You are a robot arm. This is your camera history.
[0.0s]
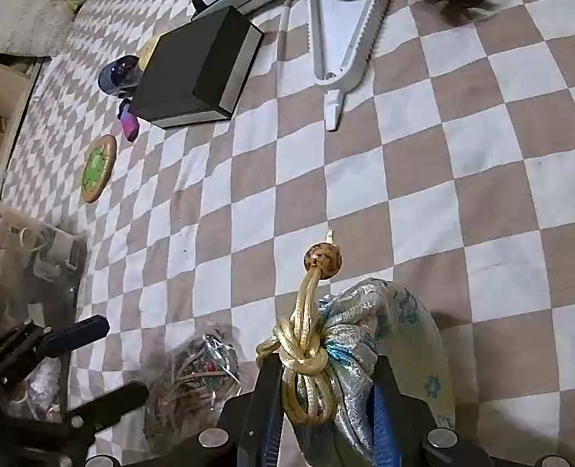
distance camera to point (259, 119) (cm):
29.1
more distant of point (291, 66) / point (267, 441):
point (291, 66)
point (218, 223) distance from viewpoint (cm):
28.8
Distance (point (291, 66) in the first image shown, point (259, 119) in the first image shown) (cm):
5.2
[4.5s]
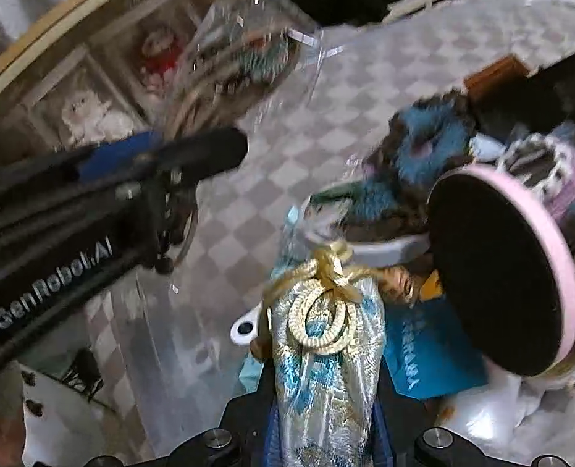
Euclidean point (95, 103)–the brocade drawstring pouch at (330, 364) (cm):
58.3
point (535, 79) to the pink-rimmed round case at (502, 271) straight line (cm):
14.9
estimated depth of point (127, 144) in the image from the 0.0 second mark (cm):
44.6
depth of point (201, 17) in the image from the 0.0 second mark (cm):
31.4
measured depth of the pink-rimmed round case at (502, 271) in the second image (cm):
13.1
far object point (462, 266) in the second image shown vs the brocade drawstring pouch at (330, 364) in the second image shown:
point (462, 266) in the second image shown
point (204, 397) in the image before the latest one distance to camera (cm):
23.9
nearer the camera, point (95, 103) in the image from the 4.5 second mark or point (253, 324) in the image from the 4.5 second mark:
point (253, 324) in the image from the 4.5 second mark
